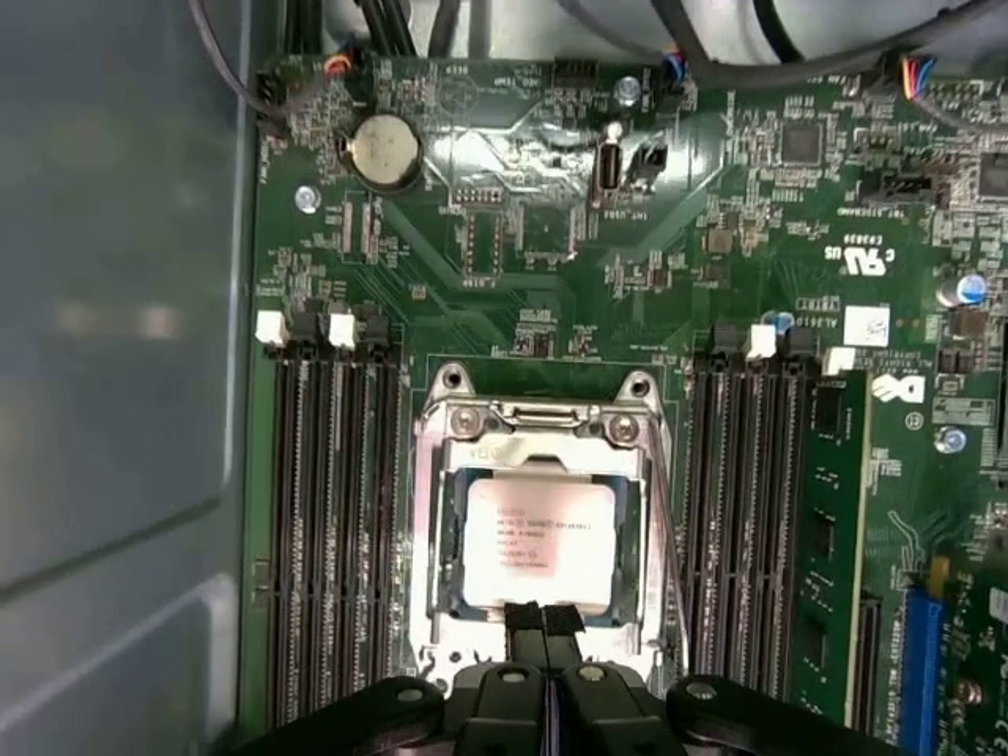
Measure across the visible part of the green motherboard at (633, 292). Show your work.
Real size ~ 17.4 cm
Opposite edges: (625, 650), (639, 66)
Apparent size = sqrt((639 - 625)**2 + (650 - 66)**2) = 584 px
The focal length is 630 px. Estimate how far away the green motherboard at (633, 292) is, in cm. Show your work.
Distance from the camera = focal length * real size / apparent size = 630 * 17.4 / 584 = 18.8 cm
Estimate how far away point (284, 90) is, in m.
0.188
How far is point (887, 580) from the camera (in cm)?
18.6
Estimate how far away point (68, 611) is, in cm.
12.1
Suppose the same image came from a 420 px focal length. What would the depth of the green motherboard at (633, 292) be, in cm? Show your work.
Distance from the camera = focal length * real size / apparent size = 420 * 17.4 / 584 = 12.5 cm
